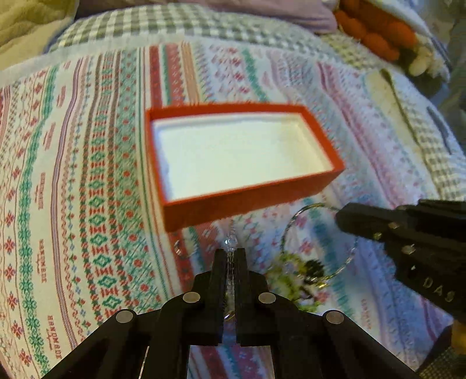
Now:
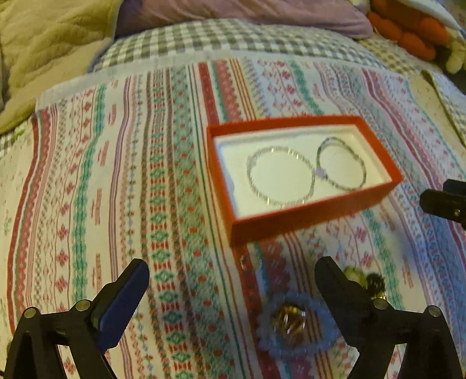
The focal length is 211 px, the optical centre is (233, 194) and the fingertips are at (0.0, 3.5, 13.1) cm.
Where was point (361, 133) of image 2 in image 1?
[305, 122]
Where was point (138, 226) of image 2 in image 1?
[77, 211]
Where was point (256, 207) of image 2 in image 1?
[191, 191]
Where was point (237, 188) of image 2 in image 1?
[172, 171]
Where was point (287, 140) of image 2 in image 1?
[229, 126]
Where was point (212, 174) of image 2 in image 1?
[149, 157]
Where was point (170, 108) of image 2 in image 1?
[116, 91]
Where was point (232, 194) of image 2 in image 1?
[166, 177]
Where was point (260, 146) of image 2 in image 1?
[200, 131]
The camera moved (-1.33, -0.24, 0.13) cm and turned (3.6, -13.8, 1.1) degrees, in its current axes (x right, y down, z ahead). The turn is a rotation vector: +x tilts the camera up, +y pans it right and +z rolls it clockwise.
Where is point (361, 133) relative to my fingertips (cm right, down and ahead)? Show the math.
Match in image 1: (305, 122)
Lens distortion: too large to triangulate
Depth by eye ≈ 20.6 cm
Right of the camera ≈ 15.0 cm
Down from the camera ≈ -7.1 cm
From the fingertips = (right, down, depth) - fingertips = (15.0, -7.1, 20.6) - (0.0, 3.5, 13.1) = (15.0, -10.6, 7.5) cm
If I closed now, would that point be between the fingertips? no
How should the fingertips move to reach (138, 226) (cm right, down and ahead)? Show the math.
Match in image 1: (77, 211)
Lens distortion: too large to triangulate
Depth by eye ≈ 18.9 cm
Right of the camera ≈ -9.2 cm
Down from the camera ≈ 3.2 cm
From the fingertips = (right, down, depth) - fingertips = (-9.2, 3.2, 18.9) - (0.0, 3.5, 13.1) = (-9.2, -0.3, 5.8) cm
If I closed now, would that point be between the fingertips? no
